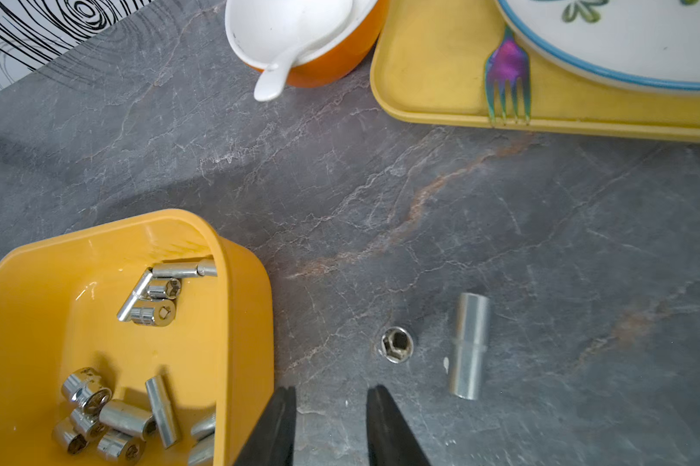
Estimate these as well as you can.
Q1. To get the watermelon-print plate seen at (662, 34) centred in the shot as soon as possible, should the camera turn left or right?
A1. right

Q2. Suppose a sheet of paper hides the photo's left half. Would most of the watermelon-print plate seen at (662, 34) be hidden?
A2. no

